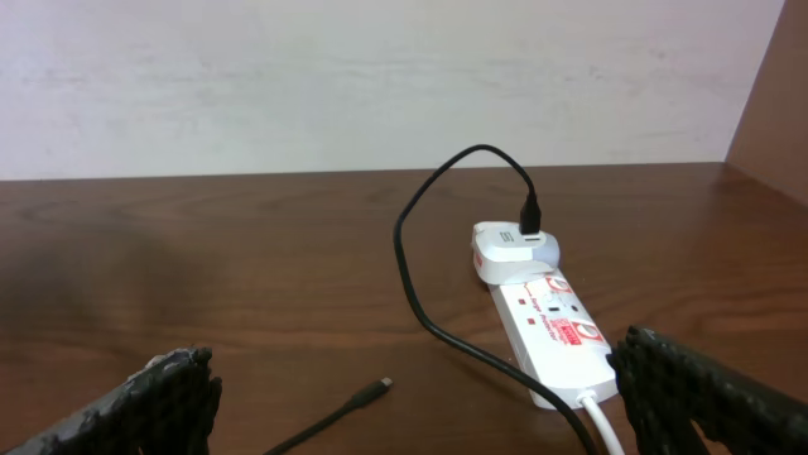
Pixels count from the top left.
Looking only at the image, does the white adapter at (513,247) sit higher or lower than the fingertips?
higher
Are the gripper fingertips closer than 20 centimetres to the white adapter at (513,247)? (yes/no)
no
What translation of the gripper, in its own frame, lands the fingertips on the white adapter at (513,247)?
9.5 centimetres right, 9.1 centimetres down, 24.0 centimetres forward
